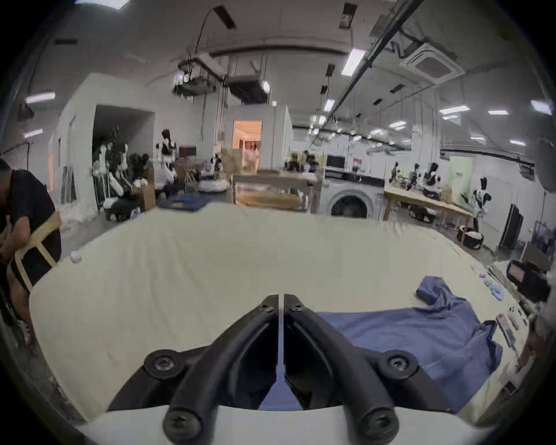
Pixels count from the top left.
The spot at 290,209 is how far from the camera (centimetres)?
Estimated at 159 centimeters.

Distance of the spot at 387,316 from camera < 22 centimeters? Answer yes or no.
no

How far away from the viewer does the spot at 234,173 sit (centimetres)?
It's about 143 centimeters away.

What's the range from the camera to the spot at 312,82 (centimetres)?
Maybe 568 centimeters.

